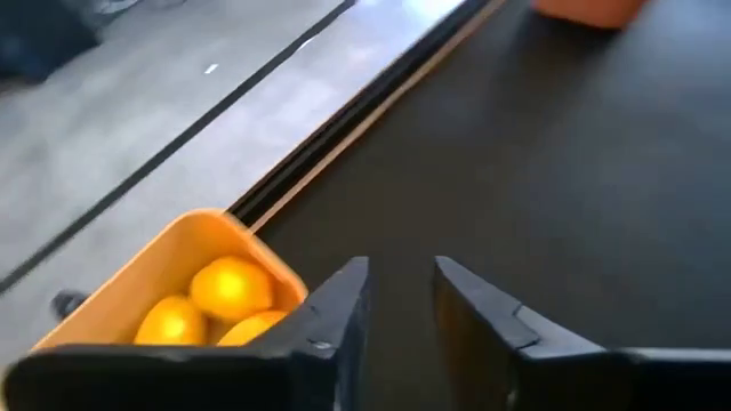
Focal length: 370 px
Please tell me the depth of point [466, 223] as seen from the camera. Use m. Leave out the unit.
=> 0.326
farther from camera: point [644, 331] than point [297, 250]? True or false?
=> False
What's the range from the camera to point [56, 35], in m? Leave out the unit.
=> 2.145
